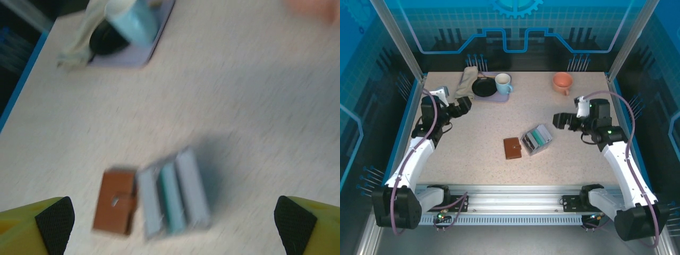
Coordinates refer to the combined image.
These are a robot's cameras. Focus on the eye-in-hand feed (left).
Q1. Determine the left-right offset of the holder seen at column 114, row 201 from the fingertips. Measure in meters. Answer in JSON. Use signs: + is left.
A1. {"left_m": 0.098}

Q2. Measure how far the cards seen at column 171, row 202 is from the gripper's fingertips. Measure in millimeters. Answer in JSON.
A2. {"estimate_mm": 180}

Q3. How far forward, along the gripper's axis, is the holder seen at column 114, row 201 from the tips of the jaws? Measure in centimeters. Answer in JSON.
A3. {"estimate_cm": 19.5}

